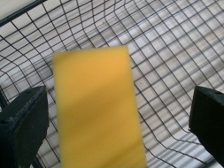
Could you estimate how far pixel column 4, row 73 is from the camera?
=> around 7.7 inches
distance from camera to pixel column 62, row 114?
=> around 6.2 inches
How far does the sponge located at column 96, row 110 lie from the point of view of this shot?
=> around 6.3 inches
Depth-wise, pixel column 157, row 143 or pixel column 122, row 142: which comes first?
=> pixel column 122, row 142
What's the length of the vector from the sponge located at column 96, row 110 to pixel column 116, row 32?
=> around 3.7 inches
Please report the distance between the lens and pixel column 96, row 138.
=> around 6.1 inches
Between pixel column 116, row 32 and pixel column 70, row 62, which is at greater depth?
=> pixel column 116, row 32
